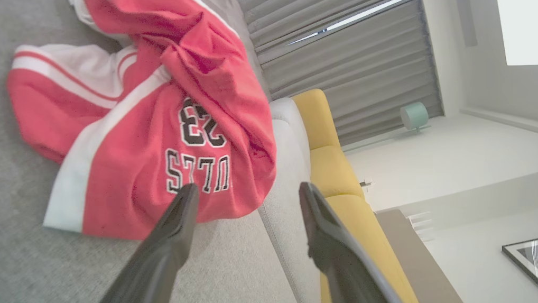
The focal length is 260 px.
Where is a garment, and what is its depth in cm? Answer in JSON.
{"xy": [147, 116], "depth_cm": 14.0}
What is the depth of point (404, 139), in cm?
302.5
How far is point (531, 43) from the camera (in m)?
2.014
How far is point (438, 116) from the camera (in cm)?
328.8
